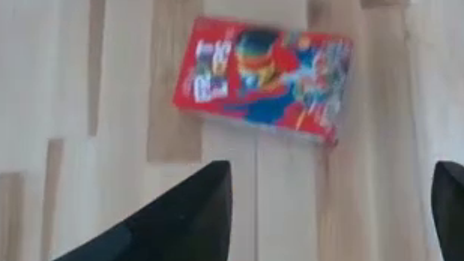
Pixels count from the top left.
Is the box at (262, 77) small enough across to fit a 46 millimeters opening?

no

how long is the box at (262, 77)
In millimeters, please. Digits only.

119

